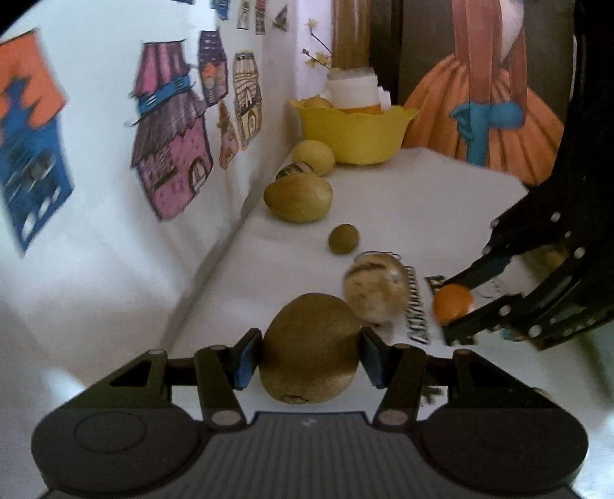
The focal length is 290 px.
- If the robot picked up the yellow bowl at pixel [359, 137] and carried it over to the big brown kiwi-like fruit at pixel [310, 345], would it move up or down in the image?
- Down
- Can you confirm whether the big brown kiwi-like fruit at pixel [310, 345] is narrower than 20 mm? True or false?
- False
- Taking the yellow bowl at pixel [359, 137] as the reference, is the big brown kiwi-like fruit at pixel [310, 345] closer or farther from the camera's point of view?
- Closer
